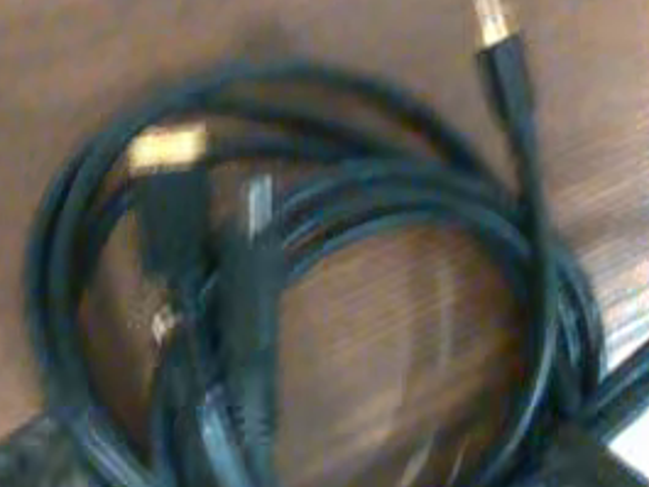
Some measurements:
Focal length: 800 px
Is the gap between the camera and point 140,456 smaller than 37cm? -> Yes
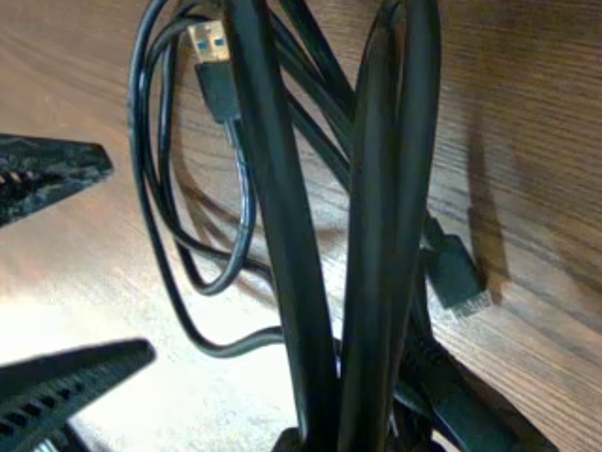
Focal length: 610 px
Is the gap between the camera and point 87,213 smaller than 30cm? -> No
